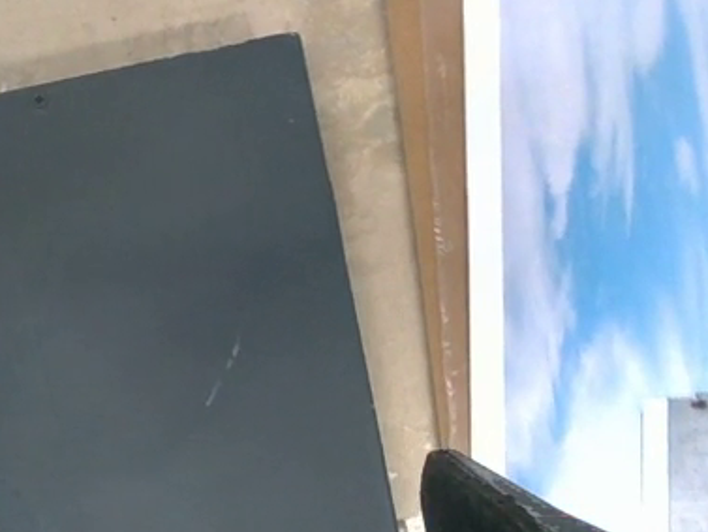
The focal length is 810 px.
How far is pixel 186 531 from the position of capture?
0.30m

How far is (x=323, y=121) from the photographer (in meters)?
0.35

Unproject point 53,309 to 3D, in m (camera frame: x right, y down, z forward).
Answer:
(-0.113, 0.016, 0.289)

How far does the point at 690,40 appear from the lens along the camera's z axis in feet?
1.23

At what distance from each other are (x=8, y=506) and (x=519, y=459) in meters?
0.21

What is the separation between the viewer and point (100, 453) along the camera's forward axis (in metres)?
0.29

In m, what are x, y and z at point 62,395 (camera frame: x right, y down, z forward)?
(-0.110, 0.048, 0.289)

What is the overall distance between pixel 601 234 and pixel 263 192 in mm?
153

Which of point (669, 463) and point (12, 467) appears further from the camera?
point (669, 463)

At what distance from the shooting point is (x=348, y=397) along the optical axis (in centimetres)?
30.7

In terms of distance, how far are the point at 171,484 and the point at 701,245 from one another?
0.810 feet

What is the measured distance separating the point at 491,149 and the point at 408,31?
0.199 feet

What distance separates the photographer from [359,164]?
35.4 cm

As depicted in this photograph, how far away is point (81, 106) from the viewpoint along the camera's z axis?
292 millimetres

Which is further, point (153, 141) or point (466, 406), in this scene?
point (466, 406)

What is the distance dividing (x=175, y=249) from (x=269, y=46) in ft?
0.27

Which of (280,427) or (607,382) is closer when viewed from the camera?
(280,427)

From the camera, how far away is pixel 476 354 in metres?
0.36

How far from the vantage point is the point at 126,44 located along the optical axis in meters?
0.34

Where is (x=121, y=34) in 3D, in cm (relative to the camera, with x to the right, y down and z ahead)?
(-9.9, -9.8, 33.7)

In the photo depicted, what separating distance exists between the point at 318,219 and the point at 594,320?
13.7 centimetres
